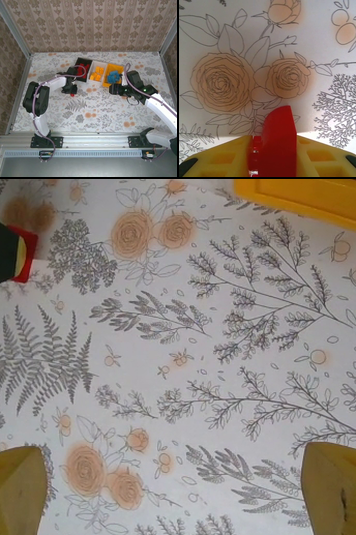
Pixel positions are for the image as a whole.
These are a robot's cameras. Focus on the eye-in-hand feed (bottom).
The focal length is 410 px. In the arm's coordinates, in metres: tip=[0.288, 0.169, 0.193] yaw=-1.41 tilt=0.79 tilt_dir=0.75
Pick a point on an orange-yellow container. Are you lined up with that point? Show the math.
Orange-yellow container: pixel (341, 201)
Going straight down, the gripper lands at: (314, 413)
Offset right in the image ≈ 0.033 m
Offset up in the image ≈ 0.113 m
Image right, in the arm's axes = (cos(yaw), sin(yaw)) = (cos(-1.41), sin(-1.41)) = (0.160, -0.987)
Image up, in the arm's axes = (-sin(yaw), cos(yaw)) = (0.987, 0.160)
Move = offset right × image right + offset up × image up = 0.033 × (0.160, -0.987) + 0.113 × (0.987, 0.160) = (0.117, -0.014) m
Target = tip + move = (0.288, 0.169) + (0.117, -0.014) = (0.405, 0.155) m
Distance to move = √(0.117² + (-0.014)²) = 0.118 m
Lined up (within 0.02 m)? 0.118 ≥ 0.02, so no
